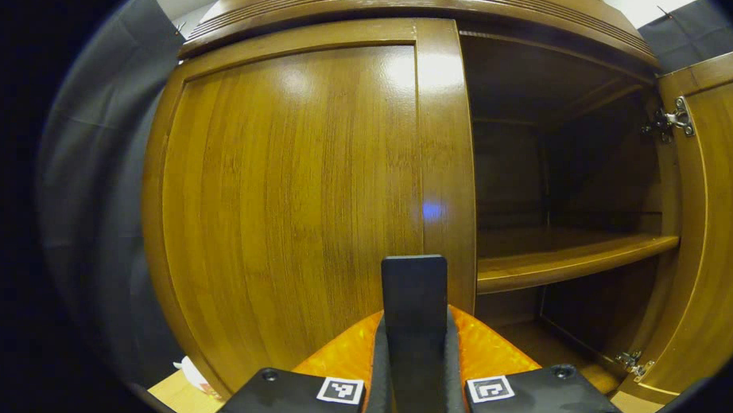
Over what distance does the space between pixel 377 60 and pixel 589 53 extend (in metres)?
0.22

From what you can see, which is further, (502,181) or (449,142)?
(502,181)

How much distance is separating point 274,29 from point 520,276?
0.30 m

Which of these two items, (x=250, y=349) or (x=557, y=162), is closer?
(x=250, y=349)

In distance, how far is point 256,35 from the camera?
0.17 m

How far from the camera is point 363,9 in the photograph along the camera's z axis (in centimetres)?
14.5

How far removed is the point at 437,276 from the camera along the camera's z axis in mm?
104

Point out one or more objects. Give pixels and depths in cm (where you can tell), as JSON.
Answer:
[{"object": "wooden shelf", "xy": [570, 252]}, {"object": "dark upright handle", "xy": [415, 304], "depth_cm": 10.5}]

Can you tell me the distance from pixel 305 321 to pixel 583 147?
1.654 feet

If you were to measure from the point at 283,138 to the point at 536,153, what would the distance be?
20.71 inches

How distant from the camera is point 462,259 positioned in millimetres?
138

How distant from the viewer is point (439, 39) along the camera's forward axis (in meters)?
0.14

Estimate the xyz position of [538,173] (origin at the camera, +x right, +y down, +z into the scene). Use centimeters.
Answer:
(37.2, -8.2, 45.8)

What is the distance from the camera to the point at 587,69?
0.16m

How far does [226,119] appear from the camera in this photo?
0.16 m

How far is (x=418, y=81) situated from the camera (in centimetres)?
14.5

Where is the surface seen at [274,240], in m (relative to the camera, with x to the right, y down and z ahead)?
(-0.060, 0.025, 0.157)

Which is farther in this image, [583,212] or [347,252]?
[583,212]
